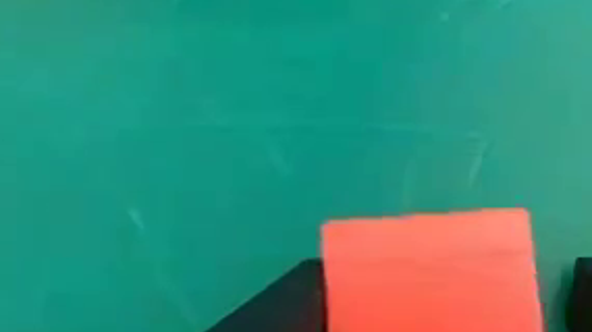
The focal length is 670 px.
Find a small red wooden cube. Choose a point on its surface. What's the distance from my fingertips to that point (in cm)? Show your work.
Where the fingertips would meet: pixel (450, 285), depth ≈ 10.9 cm
Small red wooden cube: pixel (433, 318), depth ≈ 9.1 cm
Ahead = object depth − fingertip depth = 9.1 − 10.9 = -1.8 cm
Right of the fingertips ≈ -0.4 cm
Down from the fingertips ≈ 0.2 cm
Straight-line distance = √(ahead² + right² + down²) = √((-1.8)² + (-0.4)² + 0.2²) = 1.9 cm
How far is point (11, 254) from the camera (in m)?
0.116
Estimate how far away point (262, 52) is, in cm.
12.5
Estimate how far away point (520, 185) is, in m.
0.114
